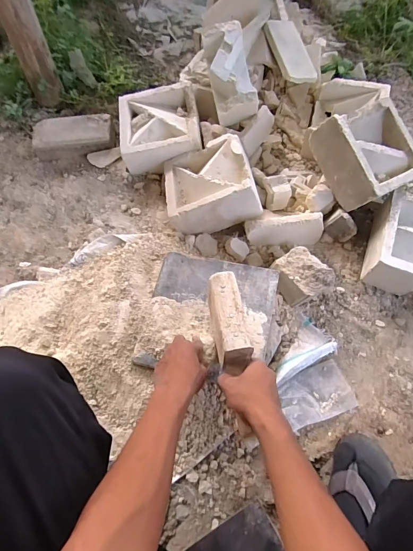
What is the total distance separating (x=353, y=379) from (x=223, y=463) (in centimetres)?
30.0

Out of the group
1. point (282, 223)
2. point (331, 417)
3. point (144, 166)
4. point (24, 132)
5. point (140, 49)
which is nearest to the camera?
point (331, 417)

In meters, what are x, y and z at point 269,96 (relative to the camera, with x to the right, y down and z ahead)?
(0.188, -0.531, 1.025)

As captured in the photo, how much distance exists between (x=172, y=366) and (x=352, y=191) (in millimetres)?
552

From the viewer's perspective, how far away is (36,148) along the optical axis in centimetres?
93.3

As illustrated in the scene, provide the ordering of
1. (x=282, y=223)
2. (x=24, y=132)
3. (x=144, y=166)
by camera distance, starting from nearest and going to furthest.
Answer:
(x=282, y=223)
(x=144, y=166)
(x=24, y=132)

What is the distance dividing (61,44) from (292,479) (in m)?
1.251

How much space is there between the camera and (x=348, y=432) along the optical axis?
640 mm

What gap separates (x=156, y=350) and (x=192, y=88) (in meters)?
0.694

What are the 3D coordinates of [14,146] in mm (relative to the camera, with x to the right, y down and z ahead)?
(-557, -373, 1003)

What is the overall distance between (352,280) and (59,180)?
79.7cm

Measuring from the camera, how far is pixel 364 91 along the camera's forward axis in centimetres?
91.7

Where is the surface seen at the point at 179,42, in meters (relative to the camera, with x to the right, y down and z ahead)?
(-0.096, -0.837, 1.244)

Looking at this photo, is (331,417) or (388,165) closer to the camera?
(331,417)

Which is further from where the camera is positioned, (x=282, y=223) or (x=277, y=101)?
(x=277, y=101)

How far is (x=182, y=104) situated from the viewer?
3.037ft

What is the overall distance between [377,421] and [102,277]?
0.620 meters

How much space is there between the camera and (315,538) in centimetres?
32.3

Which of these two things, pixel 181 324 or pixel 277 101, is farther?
pixel 277 101

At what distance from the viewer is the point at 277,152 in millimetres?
982

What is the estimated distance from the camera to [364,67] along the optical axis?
3.520 feet

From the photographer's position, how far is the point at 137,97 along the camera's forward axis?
3.022 feet

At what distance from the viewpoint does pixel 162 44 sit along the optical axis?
1.232 metres
